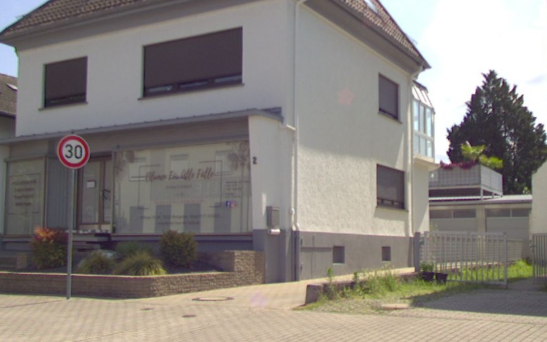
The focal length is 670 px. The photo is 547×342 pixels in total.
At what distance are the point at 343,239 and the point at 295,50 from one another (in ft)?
17.5

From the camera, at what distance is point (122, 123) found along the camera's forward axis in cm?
1945

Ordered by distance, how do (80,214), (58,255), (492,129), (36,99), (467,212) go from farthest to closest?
1. (492,129)
2. (467,212)
3. (36,99)
4. (80,214)
5. (58,255)

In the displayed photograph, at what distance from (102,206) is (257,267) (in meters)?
6.34

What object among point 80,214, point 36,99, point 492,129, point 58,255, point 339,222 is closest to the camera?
point 58,255

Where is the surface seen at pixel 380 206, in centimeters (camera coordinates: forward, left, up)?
(2187, -354, -112)

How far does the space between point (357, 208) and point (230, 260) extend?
6.31 m

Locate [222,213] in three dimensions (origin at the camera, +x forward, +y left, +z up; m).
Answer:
(16.60, 1.25, -1.02)

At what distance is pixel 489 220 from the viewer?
36284mm

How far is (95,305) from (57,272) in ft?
7.65

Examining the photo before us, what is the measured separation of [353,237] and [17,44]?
1224cm

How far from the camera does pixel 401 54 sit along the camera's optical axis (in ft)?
74.4

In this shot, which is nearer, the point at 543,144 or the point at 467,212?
the point at 467,212

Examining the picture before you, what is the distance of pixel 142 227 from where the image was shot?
58.7 feet

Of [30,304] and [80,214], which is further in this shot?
[80,214]

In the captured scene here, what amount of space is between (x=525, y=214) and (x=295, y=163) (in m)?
23.0

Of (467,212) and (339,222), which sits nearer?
(339,222)

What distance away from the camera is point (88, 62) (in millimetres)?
20356

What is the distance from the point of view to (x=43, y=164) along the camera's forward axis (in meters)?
19.6

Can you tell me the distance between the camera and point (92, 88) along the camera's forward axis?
20.2 meters

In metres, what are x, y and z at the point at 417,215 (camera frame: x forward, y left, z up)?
(24.74, -5.37, -1.62)

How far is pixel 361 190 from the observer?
66.2 ft

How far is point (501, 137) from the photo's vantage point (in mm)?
77042
